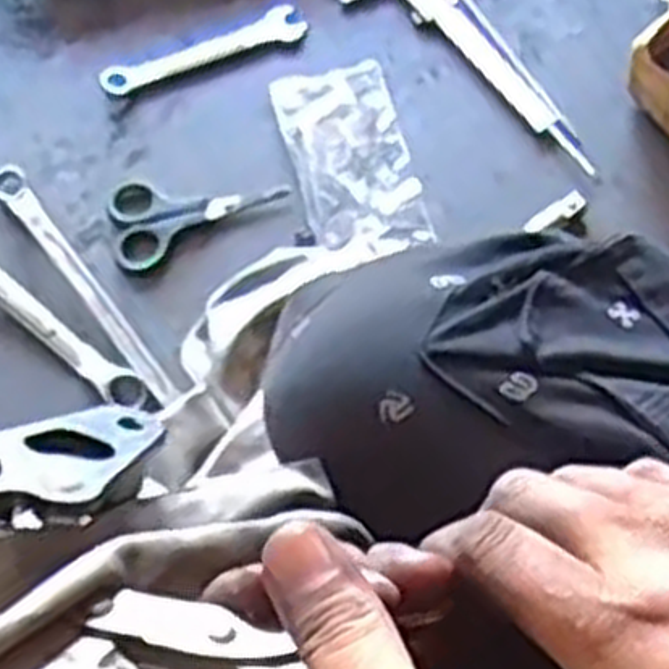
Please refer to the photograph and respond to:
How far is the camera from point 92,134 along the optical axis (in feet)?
2.897

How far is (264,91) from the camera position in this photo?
0.877 m

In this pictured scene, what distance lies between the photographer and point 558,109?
846 mm

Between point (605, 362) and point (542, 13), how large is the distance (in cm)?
51.9

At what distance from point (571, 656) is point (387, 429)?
125mm

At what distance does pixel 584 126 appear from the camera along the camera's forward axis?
2.754 ft

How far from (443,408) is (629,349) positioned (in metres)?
0.065

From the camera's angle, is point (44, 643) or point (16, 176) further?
point (16, 176)

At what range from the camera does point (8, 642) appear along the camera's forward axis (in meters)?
0.290

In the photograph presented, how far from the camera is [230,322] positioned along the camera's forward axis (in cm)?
75.0

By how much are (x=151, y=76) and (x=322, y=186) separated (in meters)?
0.141

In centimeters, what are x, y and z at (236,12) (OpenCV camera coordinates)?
(-6.2, -21.3, 90.1)

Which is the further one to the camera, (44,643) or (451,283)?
(451,283)

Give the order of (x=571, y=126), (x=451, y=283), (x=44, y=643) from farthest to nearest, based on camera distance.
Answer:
(x=571, y=126) → (x=451, y=283) → (x=44, y=643)

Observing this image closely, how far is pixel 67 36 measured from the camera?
0.913 meters

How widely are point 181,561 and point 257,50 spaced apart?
2.000ft

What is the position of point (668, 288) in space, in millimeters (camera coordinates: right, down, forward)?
(115, -16, 434)

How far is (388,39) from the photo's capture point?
0.885m

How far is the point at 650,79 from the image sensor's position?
0.797 m

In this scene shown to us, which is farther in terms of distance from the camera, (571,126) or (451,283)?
(571,126)

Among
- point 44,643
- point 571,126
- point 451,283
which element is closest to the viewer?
point 44,643

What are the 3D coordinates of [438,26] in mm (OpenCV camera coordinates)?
(72, -204, 878)
